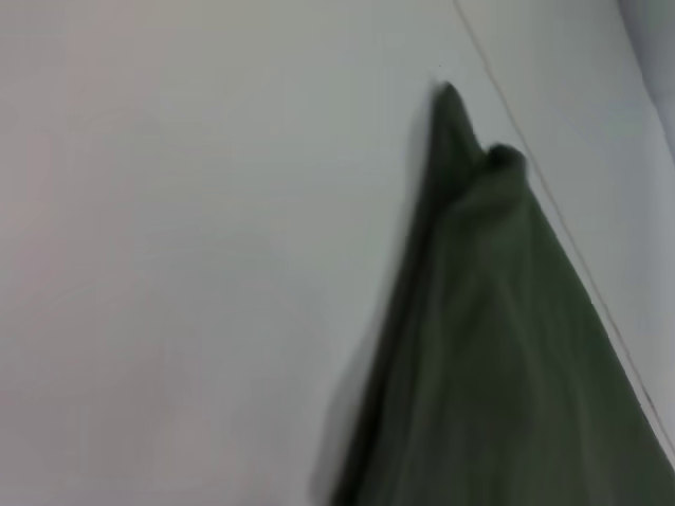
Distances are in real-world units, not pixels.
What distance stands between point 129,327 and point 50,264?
24 mm

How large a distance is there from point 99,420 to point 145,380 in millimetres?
15

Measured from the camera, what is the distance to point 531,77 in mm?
491

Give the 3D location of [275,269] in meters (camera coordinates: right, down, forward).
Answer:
(-0.019, 0.005, 0.202)

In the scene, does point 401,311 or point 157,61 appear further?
point 401,311

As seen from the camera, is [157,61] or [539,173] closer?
[157,61]

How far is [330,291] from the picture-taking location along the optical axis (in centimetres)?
22.5

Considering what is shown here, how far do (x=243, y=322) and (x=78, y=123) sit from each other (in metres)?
0.069

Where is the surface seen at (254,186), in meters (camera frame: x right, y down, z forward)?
(-0.026, -0.021, 0.201)

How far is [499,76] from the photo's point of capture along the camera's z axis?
0.430m

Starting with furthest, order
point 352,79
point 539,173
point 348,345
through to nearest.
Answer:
1. point 539,173
2. point 352,79
3. point 348,345

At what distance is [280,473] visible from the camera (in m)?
0.186

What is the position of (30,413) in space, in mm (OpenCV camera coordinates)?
(-61, 32, 129)

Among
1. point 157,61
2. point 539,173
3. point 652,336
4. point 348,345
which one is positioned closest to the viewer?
point 157,61

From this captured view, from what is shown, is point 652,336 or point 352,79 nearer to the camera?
point 352,79

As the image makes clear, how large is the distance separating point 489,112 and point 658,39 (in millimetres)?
696

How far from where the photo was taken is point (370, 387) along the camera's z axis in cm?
23.4

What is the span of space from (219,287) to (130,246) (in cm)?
3.0

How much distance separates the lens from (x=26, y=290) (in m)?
0.134

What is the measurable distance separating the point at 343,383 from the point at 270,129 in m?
0.089

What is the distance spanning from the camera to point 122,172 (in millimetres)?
160

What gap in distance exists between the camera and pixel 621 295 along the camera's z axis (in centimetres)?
59.4

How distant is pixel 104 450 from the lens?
5.56 inches
